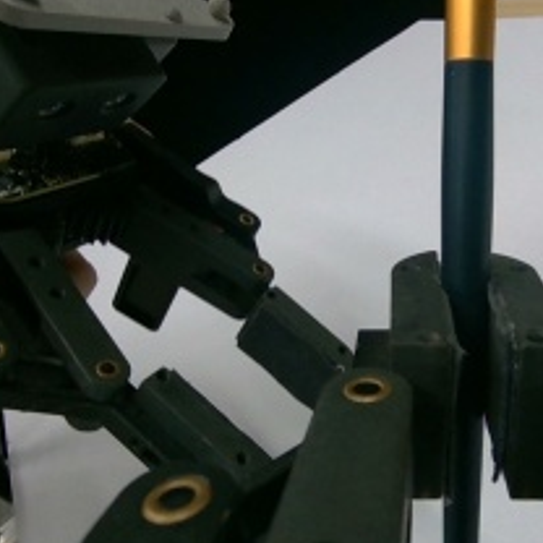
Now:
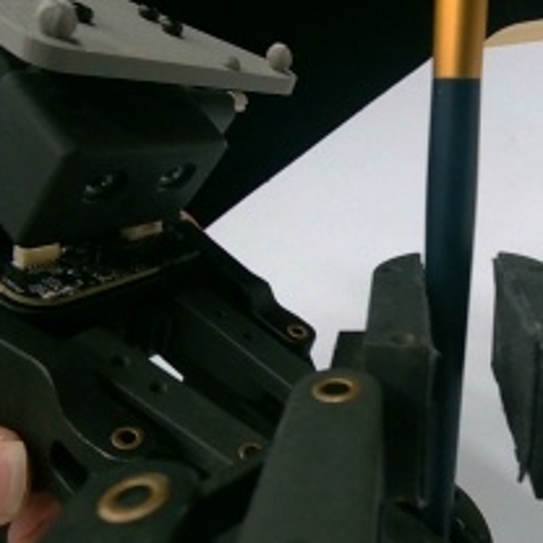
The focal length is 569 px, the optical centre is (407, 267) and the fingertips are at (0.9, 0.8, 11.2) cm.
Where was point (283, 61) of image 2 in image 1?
[223, 9]
